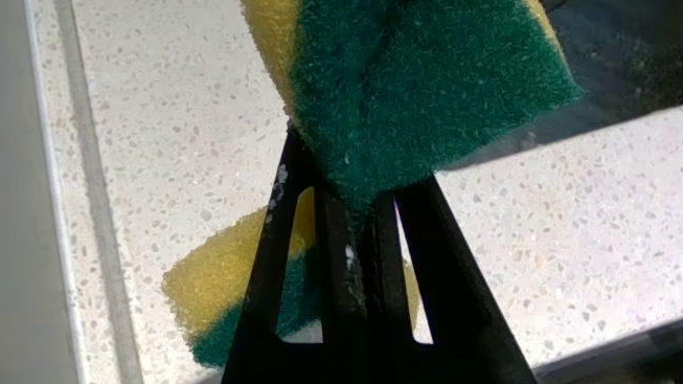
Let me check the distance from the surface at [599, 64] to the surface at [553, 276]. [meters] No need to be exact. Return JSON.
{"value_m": 0.41}
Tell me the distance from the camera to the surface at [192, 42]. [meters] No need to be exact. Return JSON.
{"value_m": 0.34}
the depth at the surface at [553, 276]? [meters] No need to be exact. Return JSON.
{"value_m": 0.33}
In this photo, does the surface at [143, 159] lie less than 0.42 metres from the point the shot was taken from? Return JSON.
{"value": true}
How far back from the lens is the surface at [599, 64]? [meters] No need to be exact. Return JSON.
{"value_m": 0.67}
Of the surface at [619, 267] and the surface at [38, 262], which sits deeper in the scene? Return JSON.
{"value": "surface at [619, 267]"}
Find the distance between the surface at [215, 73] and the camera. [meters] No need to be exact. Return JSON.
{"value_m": 0.33}
